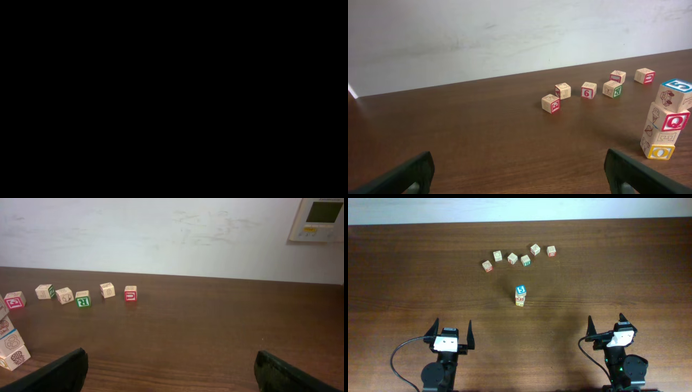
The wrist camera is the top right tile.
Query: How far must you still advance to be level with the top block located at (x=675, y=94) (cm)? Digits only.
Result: 12.8
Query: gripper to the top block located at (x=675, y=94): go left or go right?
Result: right
